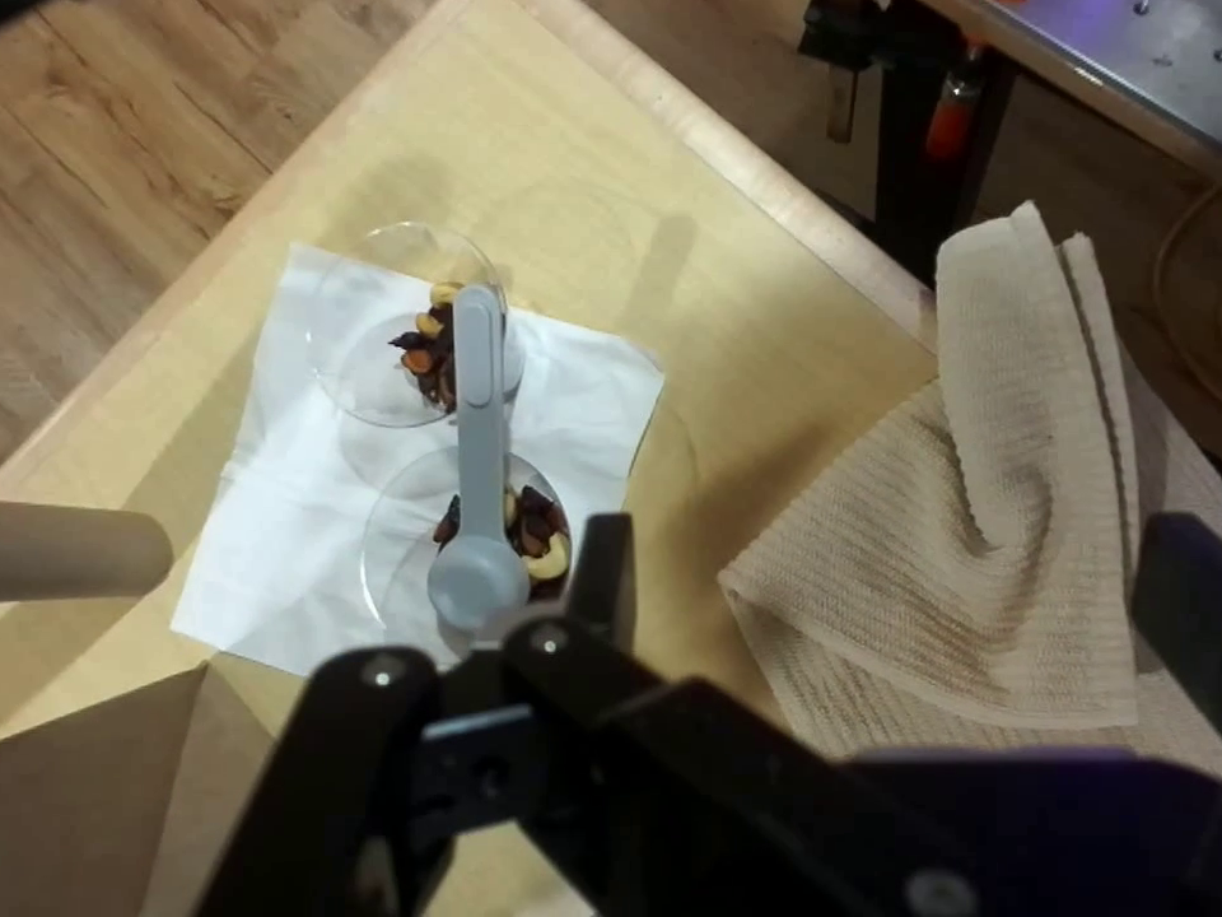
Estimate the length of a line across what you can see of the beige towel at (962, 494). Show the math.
Real span ≈ 18.0 cm
Edges: (794, 502), (1217, 484)
Apparent span = √((1217 − 794)² + (502 − 484)²) = 423 px
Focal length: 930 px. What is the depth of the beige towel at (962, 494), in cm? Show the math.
Distance = focal length × real span / apparent span = 930 × 18.0 / 423 = 39.6 cm
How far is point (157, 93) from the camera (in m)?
1.43
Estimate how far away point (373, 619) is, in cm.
44.4
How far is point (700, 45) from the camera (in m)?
1.30
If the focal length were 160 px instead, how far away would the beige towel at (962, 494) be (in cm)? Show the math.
Distance = focal length × real span / apparent span = 160 × 18.0 / 423 = 6.8 cm
